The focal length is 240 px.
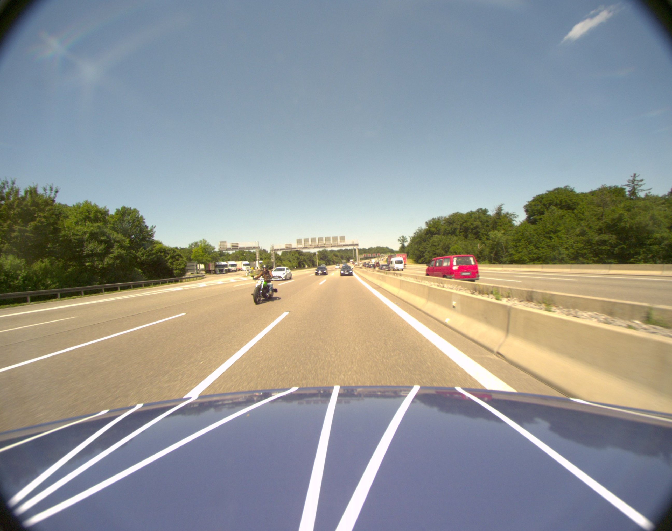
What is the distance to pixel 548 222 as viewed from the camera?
228 ft

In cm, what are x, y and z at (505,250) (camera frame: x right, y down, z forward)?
(5642, -585, 7901)

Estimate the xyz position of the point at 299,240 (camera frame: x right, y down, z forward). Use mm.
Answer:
(-10168, -7494, 63278)

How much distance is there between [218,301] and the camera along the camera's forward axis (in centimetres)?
1180

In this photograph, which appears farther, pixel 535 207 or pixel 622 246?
pixel 535 207

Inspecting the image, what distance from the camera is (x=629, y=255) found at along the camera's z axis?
51.6 meters

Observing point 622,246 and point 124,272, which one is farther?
point 622,246

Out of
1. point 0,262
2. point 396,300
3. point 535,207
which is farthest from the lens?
point 535,207

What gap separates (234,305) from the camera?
10.4 metres

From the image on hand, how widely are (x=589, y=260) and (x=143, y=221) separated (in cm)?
8794

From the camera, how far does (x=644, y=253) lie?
49146 millimetres

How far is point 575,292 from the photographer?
1136 cm

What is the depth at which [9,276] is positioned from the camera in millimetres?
18597

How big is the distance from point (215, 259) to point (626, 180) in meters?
114

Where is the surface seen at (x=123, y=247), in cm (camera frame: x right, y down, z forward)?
(-2861, -274, 3159)

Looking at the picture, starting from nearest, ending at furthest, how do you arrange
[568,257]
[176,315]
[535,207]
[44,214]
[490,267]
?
[176,315], [490,267], [44,214], [568,257], [535,207]

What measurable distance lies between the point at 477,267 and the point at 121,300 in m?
19.7

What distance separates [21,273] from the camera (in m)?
18.7

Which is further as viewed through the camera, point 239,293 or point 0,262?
point 0,262

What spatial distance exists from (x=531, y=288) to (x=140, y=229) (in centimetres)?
4594

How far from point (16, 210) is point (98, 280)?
9225mm

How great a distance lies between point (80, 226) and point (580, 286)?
49069 millimetres

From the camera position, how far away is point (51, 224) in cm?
2164
